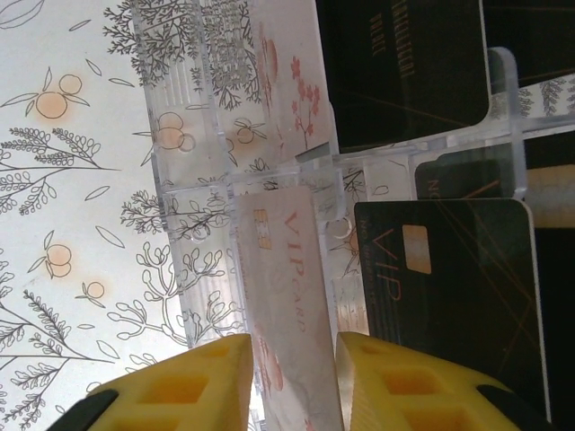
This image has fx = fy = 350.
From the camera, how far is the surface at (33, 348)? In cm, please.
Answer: 14.3 centimeters
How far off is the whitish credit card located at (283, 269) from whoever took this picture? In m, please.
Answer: 0.090 meters
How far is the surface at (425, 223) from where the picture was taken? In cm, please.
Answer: 7.3 centimeters
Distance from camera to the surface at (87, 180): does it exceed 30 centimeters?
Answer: No
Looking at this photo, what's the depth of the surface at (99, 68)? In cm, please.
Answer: 13.9 centimeters
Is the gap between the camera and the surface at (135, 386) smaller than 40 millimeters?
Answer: No
